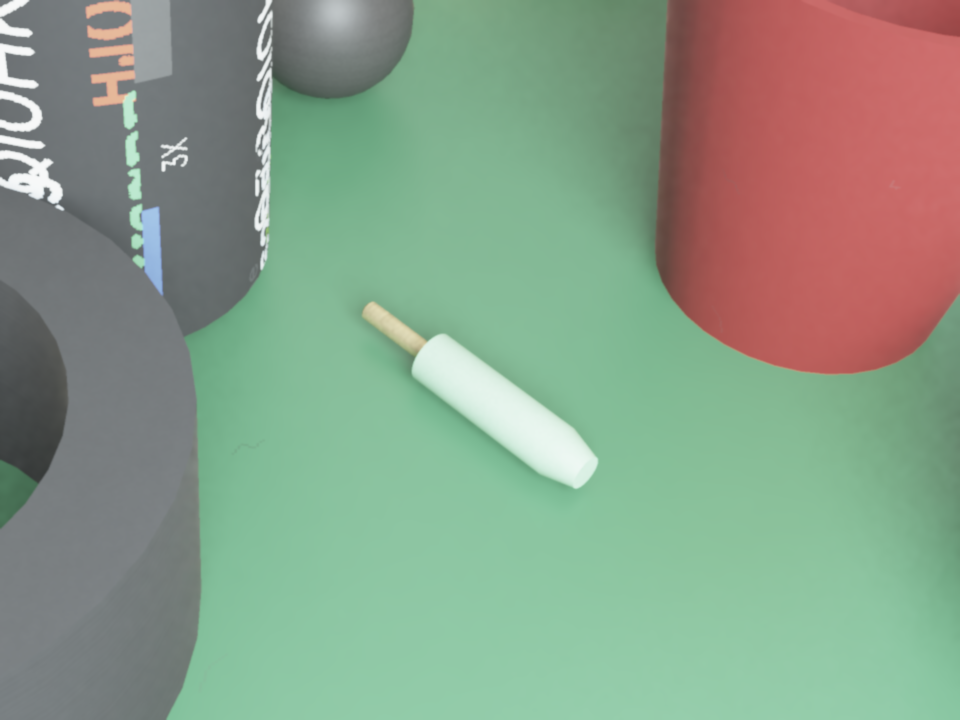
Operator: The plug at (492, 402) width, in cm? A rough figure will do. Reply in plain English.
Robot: Side to side, the width of the plug at (492, 402) is about 1cm.
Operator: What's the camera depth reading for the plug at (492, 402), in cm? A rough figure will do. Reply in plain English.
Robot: The plug at (492, 402) sits 29cm from the camera.
